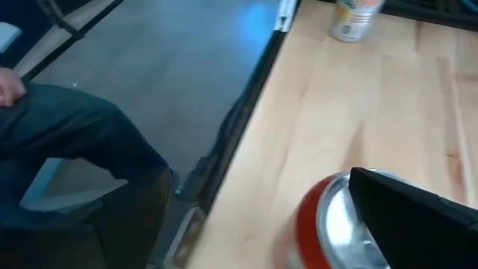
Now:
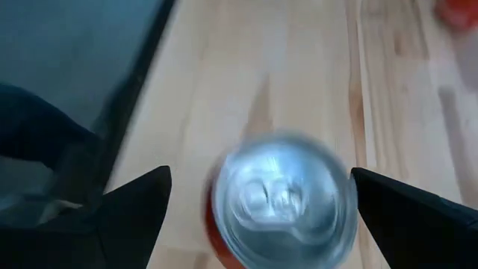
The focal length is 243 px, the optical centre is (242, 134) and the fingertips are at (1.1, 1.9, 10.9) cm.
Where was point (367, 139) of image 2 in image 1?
[470, 203]
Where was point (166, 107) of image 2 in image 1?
[268, 140]
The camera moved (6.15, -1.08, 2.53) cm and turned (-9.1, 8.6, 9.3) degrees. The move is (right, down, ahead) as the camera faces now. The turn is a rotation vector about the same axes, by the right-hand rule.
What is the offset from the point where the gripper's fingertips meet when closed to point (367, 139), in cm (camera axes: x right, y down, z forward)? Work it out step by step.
Same point in image 1: (470, 203)
Lens distortion: small
With the camera's turn undone = (470, 203) rotated by (9.1, -8.6, -9.3) degrees = (410, 128)
Shift in x = 410 - 367 = 43 px
Pixels from centre = 410 - 242 = 168 px
Depth = (focal length * move right - pixels from centre * move ahead) / shift = (243 * 6.15 - 168 * 2.53) / 43 = (1494.45 - 425.04) / 43 = 1069.41 / 43 = 24.9 cm
Right of the camera = (x - centre x) * depth / focal length = (367 - 242) * 24.9 / 243 = 12.8 cm
Down from the camera = (y - centre y) * depth / focal length = (139 - 134) * 24.9 / 243 = 0.5 cm
From the fingertips = (right, down, depth) - fingertips = (12.8, 0.5, 24.9) - (1.1, 1.9, 10.9) = (11.7, -1.4, 14.0) cm
Between the fingers? no
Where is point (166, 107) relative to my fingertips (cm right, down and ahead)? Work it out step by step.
Same point in image 1: (268, 140)
Lens distortion: small
With the camera's turn undone = (268, 140) rotated by (9.1, -8.6, -9.3) degrees = (229, 100)
Shift in x = 229 - 166 = 63 px
Pixels from centre = 229 - 242 = -13 px
Depth = (focal length * move right - pixels from centre * move ahead) / shift = (243 * 6.15 - (-13) * 2.53) / 63 = (1494.45 - (-32.89)) / 63 = 1527.34 / 63 = 24.2 cm
Right of the camera = (x - centre x) * depth / focal length = (166 - 242) * 24.2 / 243 = -7.6 cm
Down from the camera = (y - centre y) * depth / focal length = (107 - 134) * 24.2 / 243 = -2.7 cm
From the fingertips = (right, down, depth) - fingertips = (-7.6, -2.7, 24.2) - (1.1, 1.9, 10.9) = (-8.7, -4.6, 13.3) cm
Between the fingers? no
